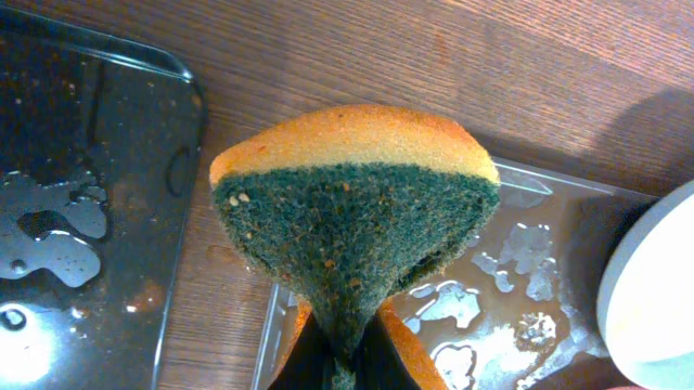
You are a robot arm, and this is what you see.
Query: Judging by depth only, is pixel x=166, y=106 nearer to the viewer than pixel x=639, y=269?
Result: Yes.
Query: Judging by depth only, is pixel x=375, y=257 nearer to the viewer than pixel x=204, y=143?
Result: Yes.
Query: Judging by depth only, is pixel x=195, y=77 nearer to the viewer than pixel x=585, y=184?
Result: Yes.
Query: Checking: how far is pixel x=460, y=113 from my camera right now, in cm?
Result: Roughly 22.5cm.
